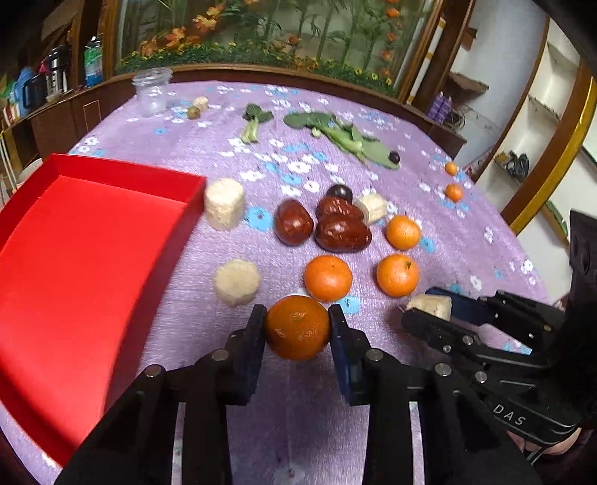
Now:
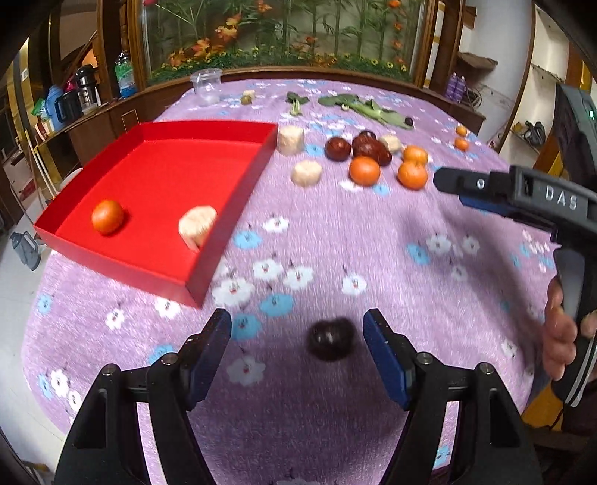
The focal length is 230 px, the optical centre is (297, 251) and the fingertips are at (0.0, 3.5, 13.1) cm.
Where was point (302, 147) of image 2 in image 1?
[241, 216]
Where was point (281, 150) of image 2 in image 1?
[209, 219]
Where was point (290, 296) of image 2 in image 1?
out of view
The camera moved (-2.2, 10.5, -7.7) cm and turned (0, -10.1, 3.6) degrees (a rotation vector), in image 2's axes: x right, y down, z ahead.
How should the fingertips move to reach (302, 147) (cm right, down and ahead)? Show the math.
Same point in image 1: (241, 216)
Lens distortion: too large to triangulate
Depth ≈ 27.4 cm
Right of the camera ≈ 0.6 cm
Down from the camera ≈ -13.3 cm
Offset = (right, down, depth) − fingertips = (0.6, -13.3, 27.4) − (0.0, 3.5, 13.1) = (0.6, -16.8, 14.3) cm
Would closing now pinch that exact spot? no
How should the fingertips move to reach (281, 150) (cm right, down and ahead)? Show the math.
Same point in image 1: (209, 219)
Lens distortion: too large to triangulate
Depth ≈ 26.9 cm
Right of the camera ≈ -2.1 cm
Down from the camera ≈ -12.6 cm
Offset = (right, down, depth) − fingertips = (-2.1, -12.6, 26.9) − (0.0, 3.5, 13.1) = (-2.1, -16.1, 13.8) cm
Would closing now pinch that exact spot? no
